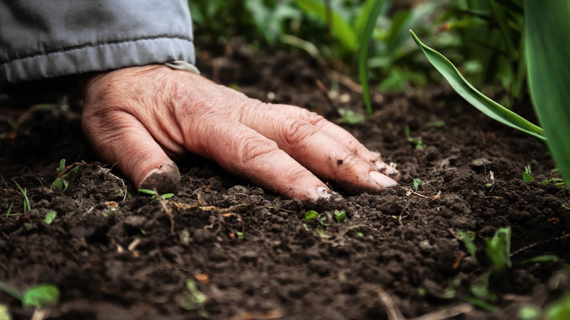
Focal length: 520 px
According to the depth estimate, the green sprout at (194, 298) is 23 centimetres from the camera.
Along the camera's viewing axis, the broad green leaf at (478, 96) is 29 centimetres out.
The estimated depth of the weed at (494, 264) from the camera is 24 centimetres.
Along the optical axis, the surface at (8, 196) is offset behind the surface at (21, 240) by 5 centimetres.
